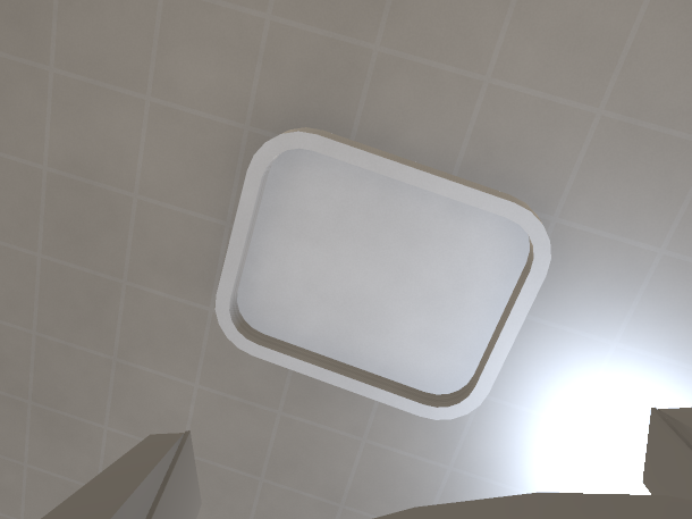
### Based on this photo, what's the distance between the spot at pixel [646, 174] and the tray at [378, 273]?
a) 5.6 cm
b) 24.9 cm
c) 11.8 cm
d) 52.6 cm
c) 11.8 cm

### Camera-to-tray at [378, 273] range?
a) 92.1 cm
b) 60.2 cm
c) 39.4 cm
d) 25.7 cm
d) 25.7 cm

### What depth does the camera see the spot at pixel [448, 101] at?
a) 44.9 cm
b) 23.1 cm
b) 23.1 cm

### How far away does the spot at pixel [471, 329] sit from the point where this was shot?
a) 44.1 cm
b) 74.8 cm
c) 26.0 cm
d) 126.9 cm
c) 26.0 cm

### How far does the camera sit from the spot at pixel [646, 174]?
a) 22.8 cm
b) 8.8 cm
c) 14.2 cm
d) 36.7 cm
a) 22.8 cm

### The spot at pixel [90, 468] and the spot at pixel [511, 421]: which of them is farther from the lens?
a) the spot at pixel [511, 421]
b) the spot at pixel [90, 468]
b) the spot at pixel [90, 468]

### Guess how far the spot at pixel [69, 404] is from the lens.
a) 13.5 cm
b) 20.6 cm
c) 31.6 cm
c) 31.6 cm

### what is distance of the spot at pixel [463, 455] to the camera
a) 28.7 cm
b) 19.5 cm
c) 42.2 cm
a) 28.7 cm

